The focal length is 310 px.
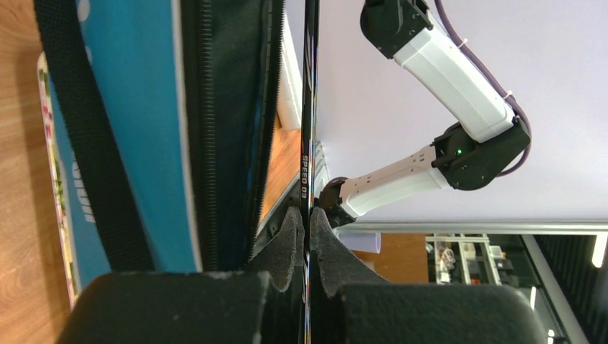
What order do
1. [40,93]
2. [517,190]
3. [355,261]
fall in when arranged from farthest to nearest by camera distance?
[517,190] → [40,93] → [355,261]

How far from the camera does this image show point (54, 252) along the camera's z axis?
0.842ft

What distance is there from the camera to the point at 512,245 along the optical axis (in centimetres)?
446.9

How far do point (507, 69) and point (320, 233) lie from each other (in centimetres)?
79.4

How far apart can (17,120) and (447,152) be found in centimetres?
49.7

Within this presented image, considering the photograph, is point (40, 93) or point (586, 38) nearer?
point (40, 93)

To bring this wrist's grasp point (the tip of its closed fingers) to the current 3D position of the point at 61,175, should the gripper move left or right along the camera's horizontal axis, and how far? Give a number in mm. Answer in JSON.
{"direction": "left", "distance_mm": 203}

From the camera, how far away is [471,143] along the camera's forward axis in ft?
1.453

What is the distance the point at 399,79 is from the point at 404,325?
834 mm

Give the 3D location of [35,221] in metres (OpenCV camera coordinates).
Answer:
(-0.220, 0.037, 0.246)

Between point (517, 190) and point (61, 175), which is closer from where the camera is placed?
point (61, 175)

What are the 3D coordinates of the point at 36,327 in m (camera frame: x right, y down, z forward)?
(-0.216, 0.121, 0.243)

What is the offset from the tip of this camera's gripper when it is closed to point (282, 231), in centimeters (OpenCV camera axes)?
(-0.8, 0.2, -4.2)

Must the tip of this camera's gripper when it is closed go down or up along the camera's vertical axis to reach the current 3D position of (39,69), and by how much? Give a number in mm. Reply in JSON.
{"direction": "up", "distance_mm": 102}

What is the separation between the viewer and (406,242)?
2.581 metres

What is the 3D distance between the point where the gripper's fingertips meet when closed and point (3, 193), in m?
0.240

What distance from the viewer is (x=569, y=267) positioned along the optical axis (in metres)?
3.866

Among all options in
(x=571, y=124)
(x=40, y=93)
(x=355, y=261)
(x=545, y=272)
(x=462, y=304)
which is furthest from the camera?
(x=545, y=272)

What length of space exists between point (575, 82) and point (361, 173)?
1.801ft

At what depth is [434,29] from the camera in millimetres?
341

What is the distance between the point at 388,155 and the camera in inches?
35.24

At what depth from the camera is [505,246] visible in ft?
14.627

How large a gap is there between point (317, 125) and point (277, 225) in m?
0.388

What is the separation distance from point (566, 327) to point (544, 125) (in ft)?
13.932

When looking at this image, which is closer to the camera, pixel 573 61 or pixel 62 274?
pixel 62 274

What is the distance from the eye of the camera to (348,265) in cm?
8.0

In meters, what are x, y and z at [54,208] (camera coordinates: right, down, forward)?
(-0.215, 0.029, 0.259)
